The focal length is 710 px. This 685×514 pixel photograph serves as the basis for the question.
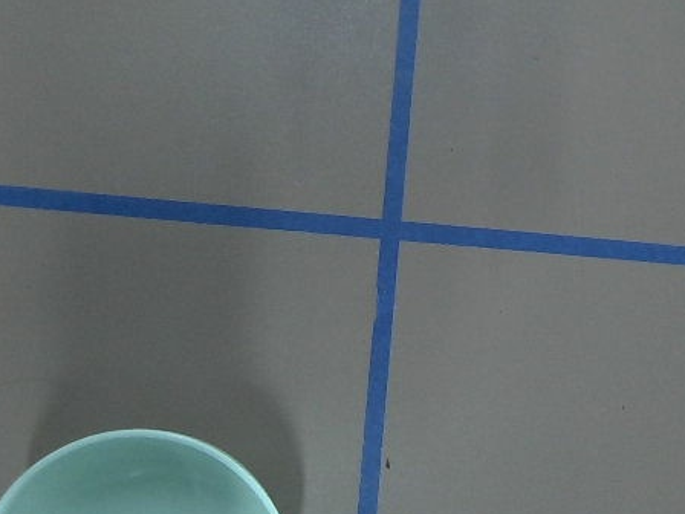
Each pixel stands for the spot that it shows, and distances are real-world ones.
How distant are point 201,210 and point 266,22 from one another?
0.102 meters

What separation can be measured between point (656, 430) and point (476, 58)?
218mm

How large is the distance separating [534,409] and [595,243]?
0.093 m

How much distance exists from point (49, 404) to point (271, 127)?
180mm

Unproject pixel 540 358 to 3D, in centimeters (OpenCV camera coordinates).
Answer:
(10.4, 5.3, 36.3)

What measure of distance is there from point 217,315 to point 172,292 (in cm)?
2.6

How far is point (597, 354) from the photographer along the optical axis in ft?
1.193

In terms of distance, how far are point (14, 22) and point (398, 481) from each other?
304 millimetres

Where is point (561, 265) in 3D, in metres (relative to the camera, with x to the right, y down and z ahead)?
(0.115, 0.004, 0.365)

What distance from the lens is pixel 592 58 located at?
370 millimetres

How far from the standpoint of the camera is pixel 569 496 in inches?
14.19

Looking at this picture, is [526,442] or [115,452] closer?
[115,452]

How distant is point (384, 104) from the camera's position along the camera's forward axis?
0.368 metres

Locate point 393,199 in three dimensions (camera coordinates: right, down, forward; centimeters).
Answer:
(2.7, -3.0, 36.6)

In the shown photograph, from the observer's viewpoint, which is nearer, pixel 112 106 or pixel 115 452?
pixel 115 452

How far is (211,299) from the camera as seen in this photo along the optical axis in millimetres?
364

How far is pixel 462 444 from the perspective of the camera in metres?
0.361

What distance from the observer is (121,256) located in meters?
0.364

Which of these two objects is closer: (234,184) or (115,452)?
(115,452)

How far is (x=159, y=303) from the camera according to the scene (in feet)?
1.192

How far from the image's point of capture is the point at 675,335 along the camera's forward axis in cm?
36.4
